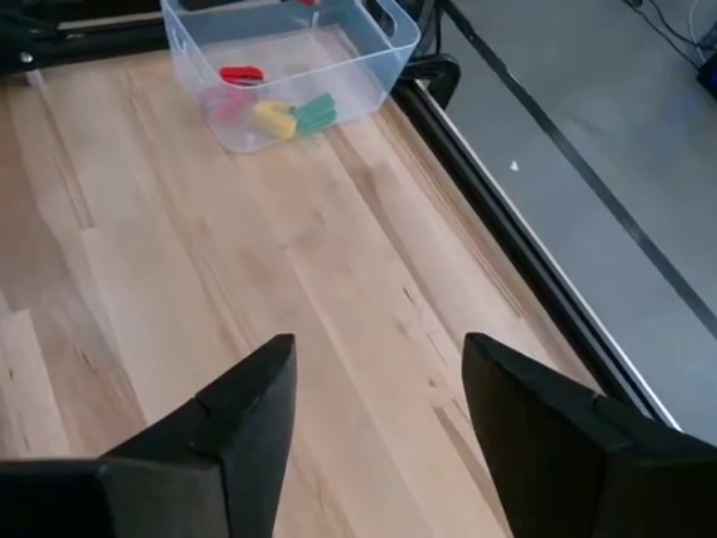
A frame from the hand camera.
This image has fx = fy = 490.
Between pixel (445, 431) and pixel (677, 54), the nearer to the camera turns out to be pixel (445, 431).
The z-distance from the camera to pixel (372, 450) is 0.326 m.
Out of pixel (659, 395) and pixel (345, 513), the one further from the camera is pixel (659, 395).
